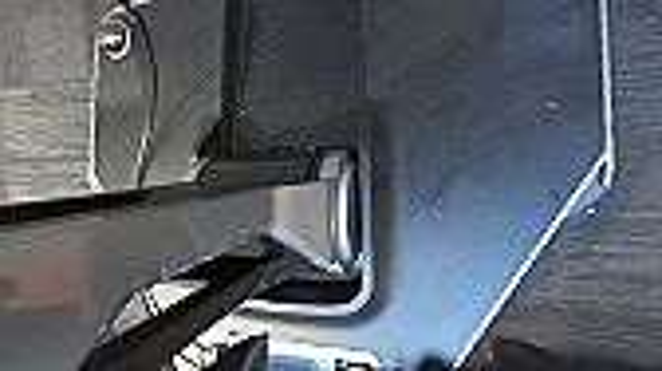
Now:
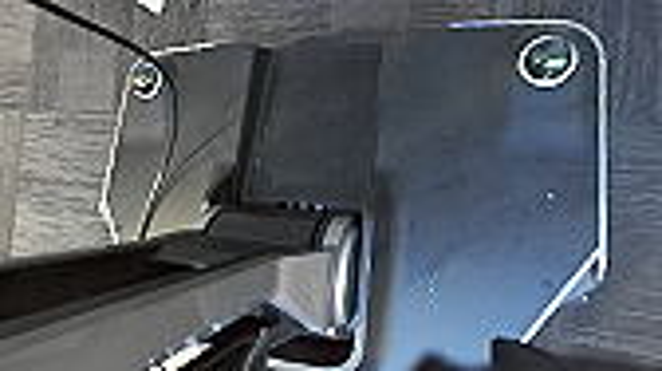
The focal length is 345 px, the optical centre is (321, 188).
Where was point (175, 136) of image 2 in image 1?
[155, 94]
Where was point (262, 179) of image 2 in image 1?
[249, 128]
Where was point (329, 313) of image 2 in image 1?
[332, 248]
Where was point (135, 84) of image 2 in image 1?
[106, 45]
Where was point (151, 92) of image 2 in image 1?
[120, 52]
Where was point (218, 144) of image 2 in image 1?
[201, 97]
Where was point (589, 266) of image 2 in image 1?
[596, 171]
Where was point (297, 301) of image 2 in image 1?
[298, 234]
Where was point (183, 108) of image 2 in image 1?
[158, 63]
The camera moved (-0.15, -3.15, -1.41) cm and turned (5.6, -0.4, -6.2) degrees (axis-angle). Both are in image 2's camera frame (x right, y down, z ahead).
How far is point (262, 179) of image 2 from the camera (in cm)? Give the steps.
Same point in image 1: (249, 128)
Lens distortion: small
Without the rotation = (249, 128) rotated by (-5.6, 0.4, 6.2) degrees = (257, 155)
Shift in y = 155 − 179 = -24 px
Pixels from centre = 155 − 188 = -33 px
Depth = (focal length × move down − pixels from centre × move ahead) ÷ shift = (345 × (-3.15) − (-33) × (-1.41)) ÷ (-24) = (-1086.75 − 46.53) ÷ (-24) = -1133.28 ÷ (-24) = 47.2 cm
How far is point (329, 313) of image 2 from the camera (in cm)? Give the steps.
Same point in image 1: (332, 248)
Lens distortion: small
Without the rotation = (332, 248) rotated by (-5.6, 0.4, 6.2) degrees = (326, 284)
Shift in y = 284 − 313 = -29 px
Pixels from centre = 284 − 188 = 96 px
Depth = (focal length × move down − pixels from centre × move ahead) ÷ shift = (345 × (-3.15) − 96 × (-1.41)) ÷ (-29) = (-1086.75 − (-135.36)) ÷ (-29) = -951.39 ÷ (-29) = 32.8 cm
